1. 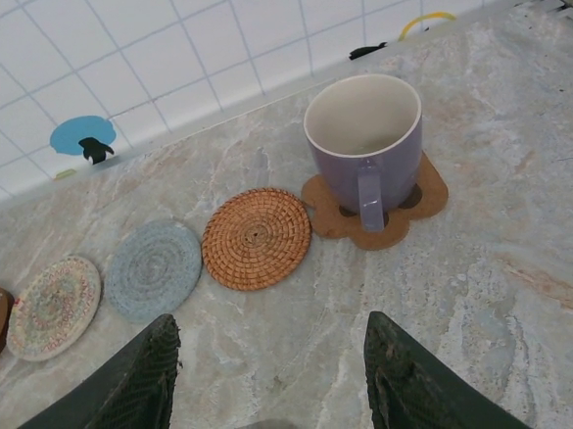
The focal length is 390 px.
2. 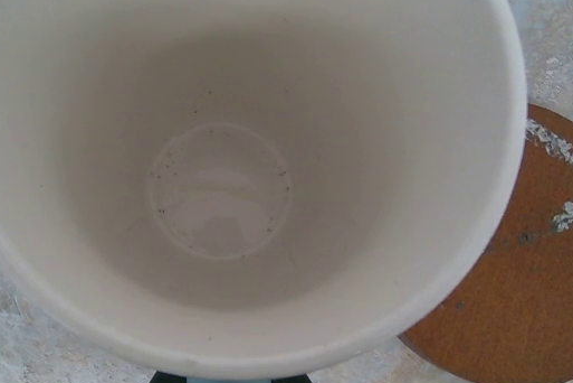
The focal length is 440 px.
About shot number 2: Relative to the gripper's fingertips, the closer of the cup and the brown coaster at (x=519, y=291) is the cup.
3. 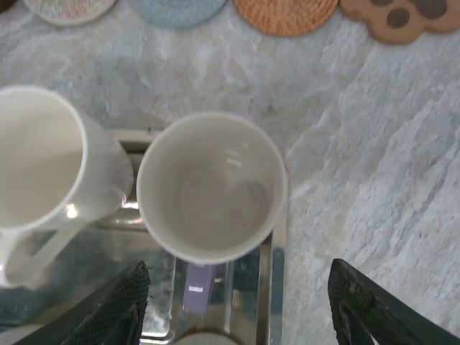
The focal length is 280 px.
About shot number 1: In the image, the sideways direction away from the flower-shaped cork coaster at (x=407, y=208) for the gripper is left.
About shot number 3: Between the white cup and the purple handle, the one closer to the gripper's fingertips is the purple handle.
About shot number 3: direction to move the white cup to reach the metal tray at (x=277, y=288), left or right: right
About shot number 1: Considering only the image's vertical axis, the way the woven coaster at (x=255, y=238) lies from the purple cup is down.
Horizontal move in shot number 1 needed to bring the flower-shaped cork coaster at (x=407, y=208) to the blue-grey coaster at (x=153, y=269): left.
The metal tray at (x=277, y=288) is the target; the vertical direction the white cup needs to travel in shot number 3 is down.
